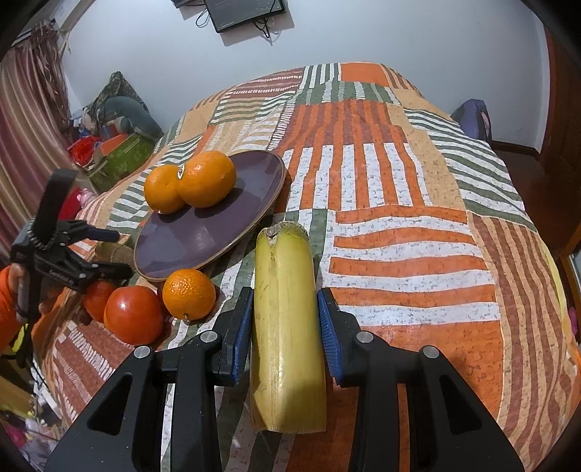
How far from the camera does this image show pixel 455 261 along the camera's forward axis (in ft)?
0.381

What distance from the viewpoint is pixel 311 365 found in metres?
0.084

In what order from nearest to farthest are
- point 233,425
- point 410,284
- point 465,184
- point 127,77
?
1. point 233,425
2. point 410,284
3. point 465,184
4. point 127,77

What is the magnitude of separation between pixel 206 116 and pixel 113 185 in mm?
1263

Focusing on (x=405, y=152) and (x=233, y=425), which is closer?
(x=233, y=425)

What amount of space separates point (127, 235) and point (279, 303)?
0.309 m

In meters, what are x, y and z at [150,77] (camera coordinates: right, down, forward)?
(-0.916, -1.119, 1.027)

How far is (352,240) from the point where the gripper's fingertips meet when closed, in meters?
0.066

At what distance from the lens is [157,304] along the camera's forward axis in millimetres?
143

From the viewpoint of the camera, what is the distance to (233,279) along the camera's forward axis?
0.161m

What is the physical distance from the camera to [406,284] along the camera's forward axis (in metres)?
0.119

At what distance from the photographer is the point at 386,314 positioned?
10.9cm

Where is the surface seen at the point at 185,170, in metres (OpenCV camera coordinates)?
(-0.100, -0.071, 0.206)

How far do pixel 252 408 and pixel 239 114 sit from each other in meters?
0.514

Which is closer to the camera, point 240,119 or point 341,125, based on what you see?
point 341,125

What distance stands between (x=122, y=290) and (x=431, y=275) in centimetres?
21.5

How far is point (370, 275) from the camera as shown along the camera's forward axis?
0.432 ft

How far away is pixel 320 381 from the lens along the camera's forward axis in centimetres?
8.2

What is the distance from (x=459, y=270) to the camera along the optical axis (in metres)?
0.112

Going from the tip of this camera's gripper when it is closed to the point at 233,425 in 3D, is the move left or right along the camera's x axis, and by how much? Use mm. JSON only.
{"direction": "left", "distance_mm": 27}

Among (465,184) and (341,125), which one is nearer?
(465,184)

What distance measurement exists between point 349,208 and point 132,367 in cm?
17.5

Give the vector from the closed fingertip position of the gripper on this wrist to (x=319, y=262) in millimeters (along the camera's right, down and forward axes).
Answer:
(23, -22, 20)

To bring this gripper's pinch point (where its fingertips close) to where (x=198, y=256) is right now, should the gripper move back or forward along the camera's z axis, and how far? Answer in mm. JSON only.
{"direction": "forward", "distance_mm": 58}

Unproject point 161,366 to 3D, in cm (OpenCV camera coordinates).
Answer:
(-4.5, 4.6, 6.4)

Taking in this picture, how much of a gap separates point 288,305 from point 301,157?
0.189 m

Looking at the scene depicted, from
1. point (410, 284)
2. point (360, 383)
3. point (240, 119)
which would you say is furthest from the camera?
point (240, 119)
